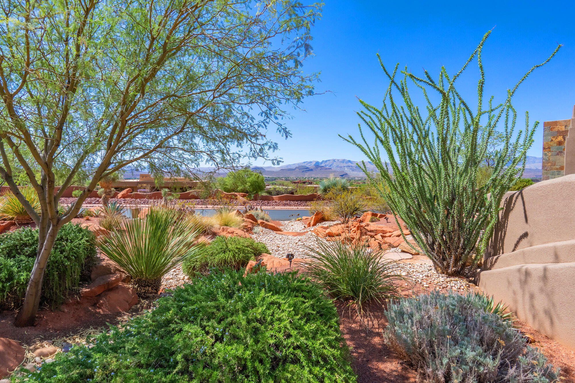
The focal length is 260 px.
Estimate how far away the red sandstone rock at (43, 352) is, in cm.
212.0
